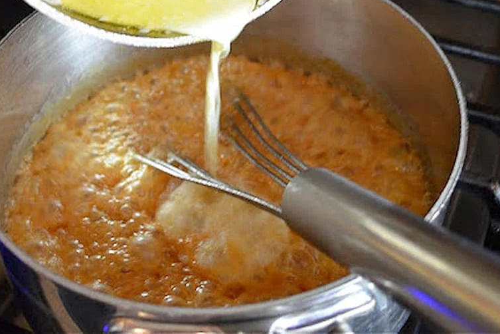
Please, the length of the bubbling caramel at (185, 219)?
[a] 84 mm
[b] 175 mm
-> b
